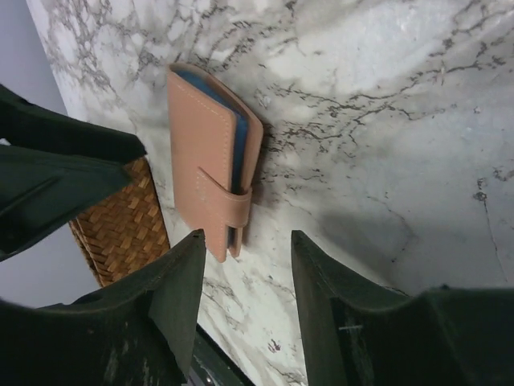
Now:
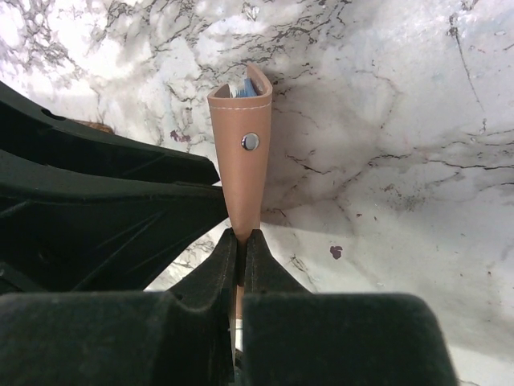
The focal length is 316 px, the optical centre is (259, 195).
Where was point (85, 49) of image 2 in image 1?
[123, 84]
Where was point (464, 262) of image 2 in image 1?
out of view
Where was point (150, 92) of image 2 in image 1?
hidden
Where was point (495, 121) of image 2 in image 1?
out of view
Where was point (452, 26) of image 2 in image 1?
[480, 190]
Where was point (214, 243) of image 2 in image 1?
[233, 290]
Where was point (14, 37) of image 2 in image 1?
[71, 55]
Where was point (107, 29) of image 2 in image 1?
[139, 72]
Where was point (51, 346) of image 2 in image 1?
on the gripper
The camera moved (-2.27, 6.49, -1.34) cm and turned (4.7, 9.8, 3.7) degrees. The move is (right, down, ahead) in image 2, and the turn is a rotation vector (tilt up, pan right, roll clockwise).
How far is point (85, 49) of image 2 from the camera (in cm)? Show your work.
Match in image 1: (123, 84)
Lens distortion: small
With the camera's turn undone = (123, 84) rotated by (-4.7, -9.8, -3.7) degrees = (51, 115)
Disparity in y = 115 − 49 = 66 px
Pixels from centre = 115 − 195 = -80 px
Depth = (focal length × move down − pixels from centre × move ahead) / disparity = (316 × 6.49 − (-80) × (-1.34)) / 66 = (2050.84 − 107.2) / 66 = 1943.64 / 66 = 29.4 cm
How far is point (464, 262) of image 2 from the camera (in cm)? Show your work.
Match in image 1: out of view, so can't triangulate
Depth ≈ 14.1 cm
